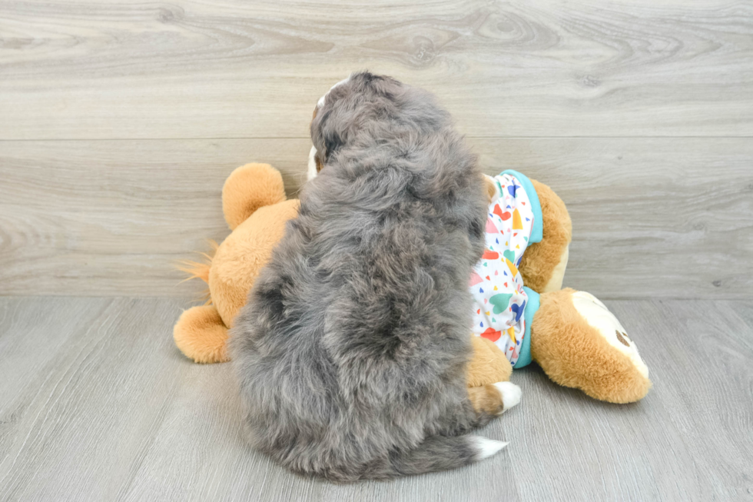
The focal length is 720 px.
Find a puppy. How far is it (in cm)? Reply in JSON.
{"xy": [372, 297], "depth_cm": 52.4}
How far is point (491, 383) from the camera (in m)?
0.616
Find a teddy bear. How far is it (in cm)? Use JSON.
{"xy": [499, 321], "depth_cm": 64.9}
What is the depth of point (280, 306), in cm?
54.5
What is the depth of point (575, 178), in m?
0.743
